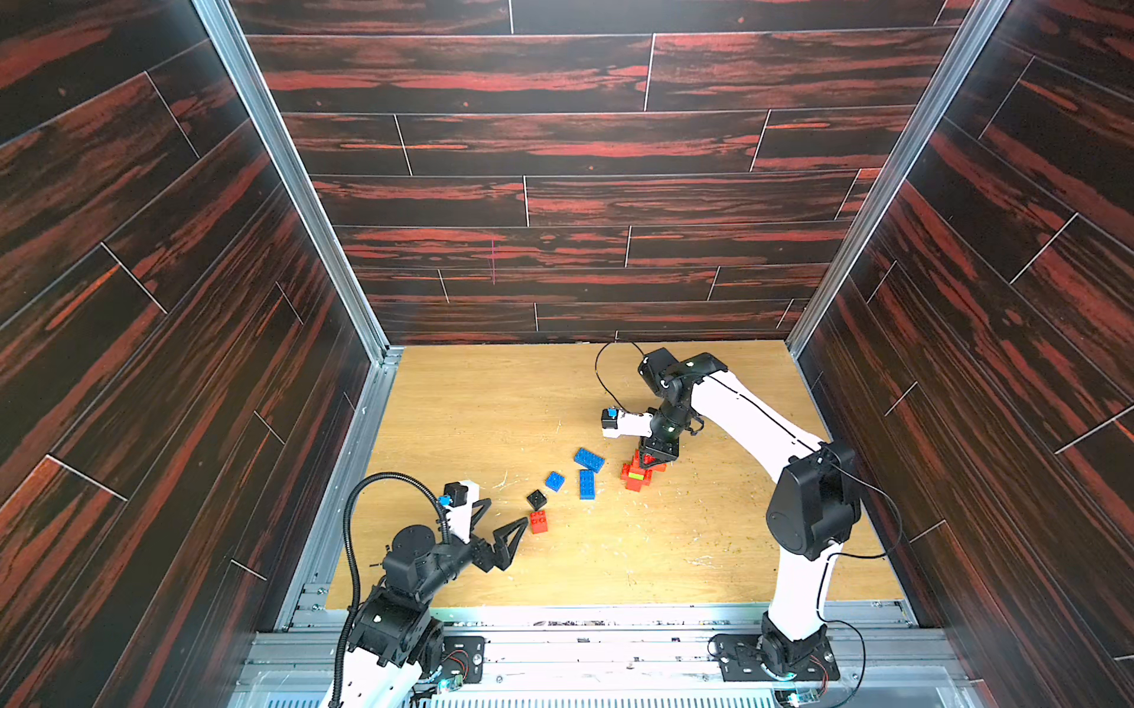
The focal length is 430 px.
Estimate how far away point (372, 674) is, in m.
0.537
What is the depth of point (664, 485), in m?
0.967
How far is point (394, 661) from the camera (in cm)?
56.0
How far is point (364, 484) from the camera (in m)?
0.645
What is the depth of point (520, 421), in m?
1.085
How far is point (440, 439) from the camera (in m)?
1.051
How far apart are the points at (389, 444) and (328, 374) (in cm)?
21.5
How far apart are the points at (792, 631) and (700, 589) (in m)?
0.203
